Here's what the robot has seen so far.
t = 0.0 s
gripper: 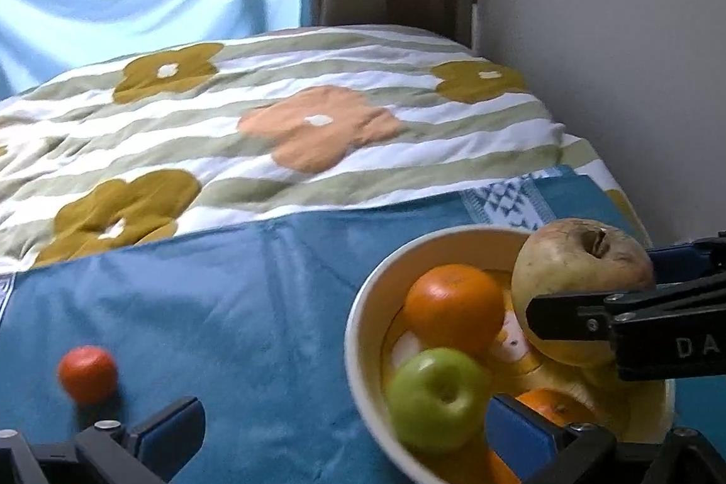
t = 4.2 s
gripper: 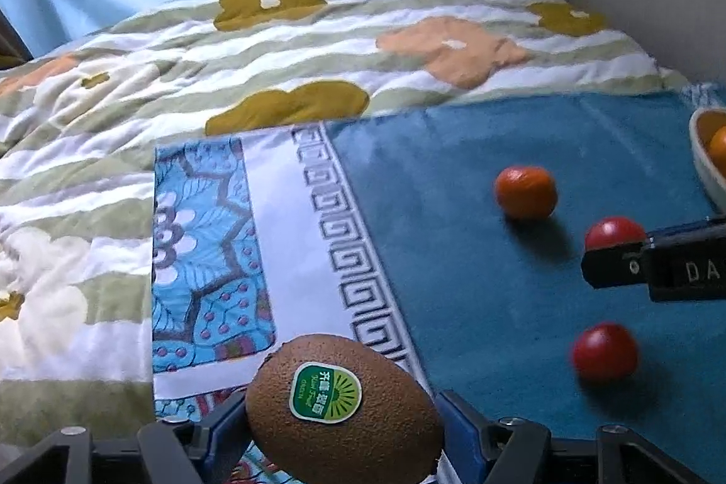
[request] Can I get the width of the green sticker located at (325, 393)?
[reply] 19 millimeters
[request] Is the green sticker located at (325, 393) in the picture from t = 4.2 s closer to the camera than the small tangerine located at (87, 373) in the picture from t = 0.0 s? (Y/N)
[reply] Y
